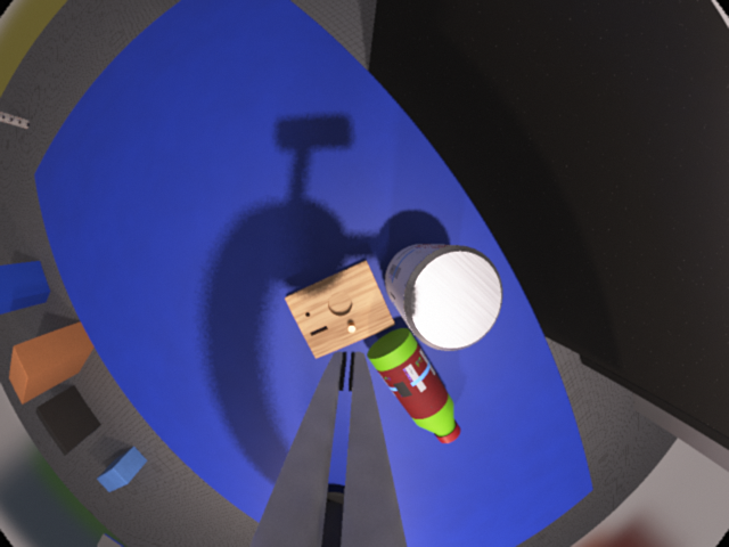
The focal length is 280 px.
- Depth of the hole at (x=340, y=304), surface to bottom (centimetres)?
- 0.9cm.
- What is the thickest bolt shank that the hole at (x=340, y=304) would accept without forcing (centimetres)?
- 2.5cm.
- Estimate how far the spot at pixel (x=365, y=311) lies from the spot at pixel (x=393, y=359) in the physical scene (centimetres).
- 5.8cm.
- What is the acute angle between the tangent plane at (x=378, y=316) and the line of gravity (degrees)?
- 90 degrees.
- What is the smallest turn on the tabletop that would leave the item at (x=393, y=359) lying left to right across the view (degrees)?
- 58 degrees.
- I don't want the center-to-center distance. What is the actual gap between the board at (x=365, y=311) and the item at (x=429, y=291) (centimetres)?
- 0.6cm.
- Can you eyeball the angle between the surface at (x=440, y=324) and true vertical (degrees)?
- 90 degrees.
